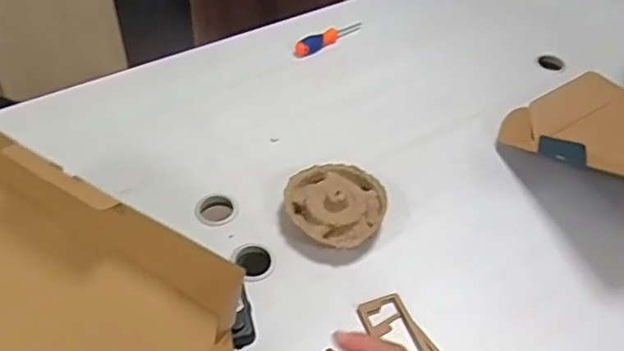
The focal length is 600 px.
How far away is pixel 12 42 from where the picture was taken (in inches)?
65.96

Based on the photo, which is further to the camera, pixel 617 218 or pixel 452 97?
pixel 452 97

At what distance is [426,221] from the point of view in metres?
1.003

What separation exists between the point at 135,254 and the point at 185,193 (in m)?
0.309

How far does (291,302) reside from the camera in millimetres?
867

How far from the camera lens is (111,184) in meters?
1.009

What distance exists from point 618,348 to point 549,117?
1.328 ft

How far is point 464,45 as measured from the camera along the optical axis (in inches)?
50.51

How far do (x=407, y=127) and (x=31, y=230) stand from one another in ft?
2.169

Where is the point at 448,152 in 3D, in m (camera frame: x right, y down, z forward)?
(0.242, -0.040, 1.061)

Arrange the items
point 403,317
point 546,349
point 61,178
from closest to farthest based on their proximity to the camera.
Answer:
1. point 61,178
2. point 403,317
3. point 546,349

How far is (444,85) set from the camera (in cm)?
118.8

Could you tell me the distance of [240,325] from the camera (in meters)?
0.811

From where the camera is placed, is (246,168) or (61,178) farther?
(246,168)

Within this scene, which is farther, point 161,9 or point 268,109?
point 161,9

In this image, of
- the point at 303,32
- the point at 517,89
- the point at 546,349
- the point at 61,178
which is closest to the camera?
the point at 61,178

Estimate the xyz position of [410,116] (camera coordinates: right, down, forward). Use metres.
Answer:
(0.187, -0.111, 1.136)

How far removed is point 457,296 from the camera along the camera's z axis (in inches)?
38.62

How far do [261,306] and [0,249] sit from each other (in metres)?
0.349

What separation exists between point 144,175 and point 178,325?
41.8 centimetres

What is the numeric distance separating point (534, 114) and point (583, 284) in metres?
0.321

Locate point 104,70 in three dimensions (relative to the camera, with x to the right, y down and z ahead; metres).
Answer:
(-0.634, -0.320, 1.835)

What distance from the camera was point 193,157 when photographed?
1070mm
